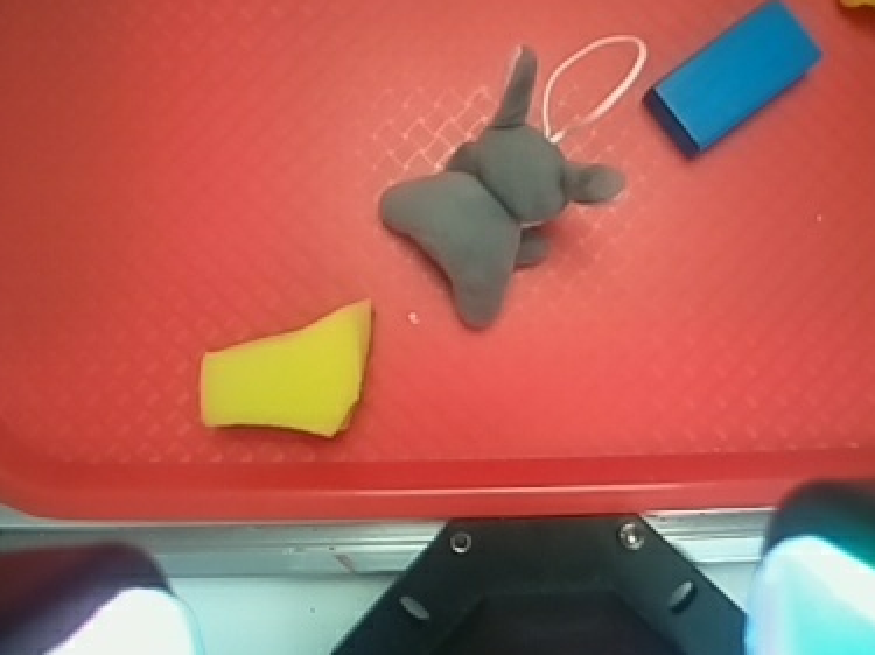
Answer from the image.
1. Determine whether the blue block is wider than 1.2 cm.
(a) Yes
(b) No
(a) Yes
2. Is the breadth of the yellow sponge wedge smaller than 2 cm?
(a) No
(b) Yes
(a) No
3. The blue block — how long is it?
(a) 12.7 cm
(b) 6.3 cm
(b) 6.3 cm
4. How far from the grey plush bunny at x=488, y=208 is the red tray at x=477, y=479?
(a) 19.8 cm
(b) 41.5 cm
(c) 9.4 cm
(c) 9.4 cm
